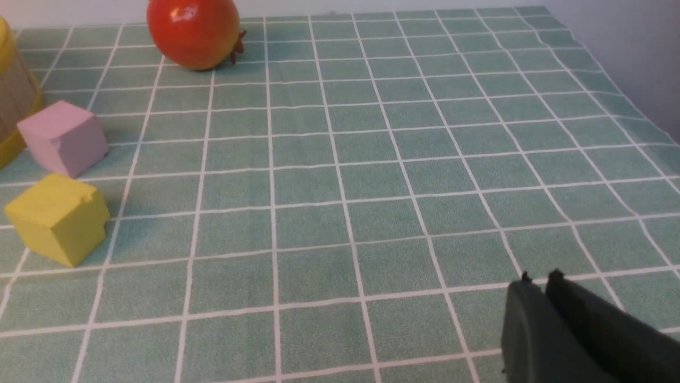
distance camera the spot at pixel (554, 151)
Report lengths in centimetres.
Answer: 38 centimetres
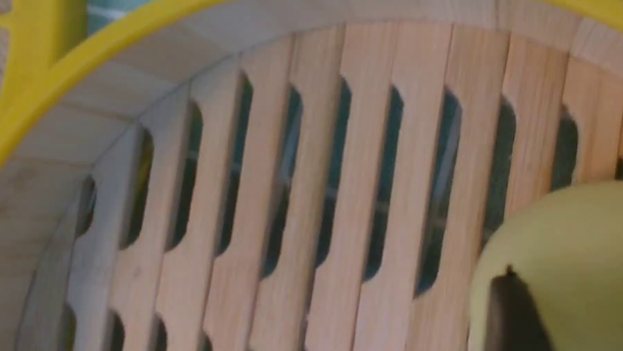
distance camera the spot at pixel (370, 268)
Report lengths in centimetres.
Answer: 16 centimetres
